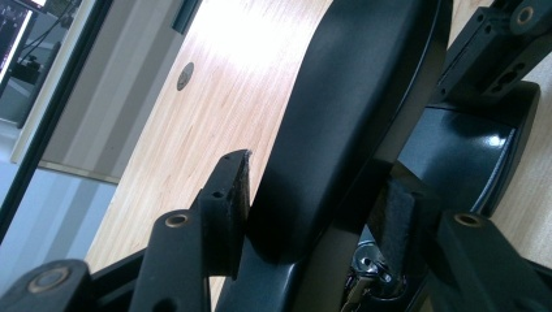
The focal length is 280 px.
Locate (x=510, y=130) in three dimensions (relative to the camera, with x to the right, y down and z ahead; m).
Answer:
(0.097, -0.010, 0.116)

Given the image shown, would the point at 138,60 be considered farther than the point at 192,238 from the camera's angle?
Yes

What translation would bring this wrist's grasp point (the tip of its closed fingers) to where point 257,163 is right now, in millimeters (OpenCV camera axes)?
(-27, -1, 135)

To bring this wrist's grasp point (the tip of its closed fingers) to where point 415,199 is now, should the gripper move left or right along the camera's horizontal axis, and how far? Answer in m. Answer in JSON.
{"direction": "right", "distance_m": 0.024}

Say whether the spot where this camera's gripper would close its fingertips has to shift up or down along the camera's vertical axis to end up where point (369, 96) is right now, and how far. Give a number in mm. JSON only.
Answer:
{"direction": "up", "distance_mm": 20}

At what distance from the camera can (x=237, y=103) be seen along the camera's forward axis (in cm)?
30.4

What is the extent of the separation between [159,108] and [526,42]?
479mm

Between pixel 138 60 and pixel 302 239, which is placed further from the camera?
pixel 138 60

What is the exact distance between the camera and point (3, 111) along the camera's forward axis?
5.005 feet

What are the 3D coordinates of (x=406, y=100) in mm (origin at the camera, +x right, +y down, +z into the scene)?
(28, -12, 60)

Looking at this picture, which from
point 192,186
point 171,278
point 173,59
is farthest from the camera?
point 173,59

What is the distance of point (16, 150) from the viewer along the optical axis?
1.103m

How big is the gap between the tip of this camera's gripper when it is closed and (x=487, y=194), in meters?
0.078

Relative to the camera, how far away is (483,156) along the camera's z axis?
0.393 feet

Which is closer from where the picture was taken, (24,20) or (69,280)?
(69,280)

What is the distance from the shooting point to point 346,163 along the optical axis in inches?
2.35

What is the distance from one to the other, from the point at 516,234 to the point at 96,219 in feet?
5.168

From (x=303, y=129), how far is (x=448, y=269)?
44mm

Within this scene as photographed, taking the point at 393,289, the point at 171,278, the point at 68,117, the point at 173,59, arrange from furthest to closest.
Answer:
the point at 173,59, the point at 68,117, the point at 393,289, the point at 171,278

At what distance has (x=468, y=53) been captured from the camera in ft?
0.338

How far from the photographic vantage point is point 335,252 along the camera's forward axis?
0.066 meters

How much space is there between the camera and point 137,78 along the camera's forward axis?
1.331 m

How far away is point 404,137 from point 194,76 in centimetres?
39.6

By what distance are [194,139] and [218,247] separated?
0.294 metres

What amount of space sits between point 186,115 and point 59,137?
114.2cm

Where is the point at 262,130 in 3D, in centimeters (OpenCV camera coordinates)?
(-1.3, -2.3, 25.8)

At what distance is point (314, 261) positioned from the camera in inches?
2.49
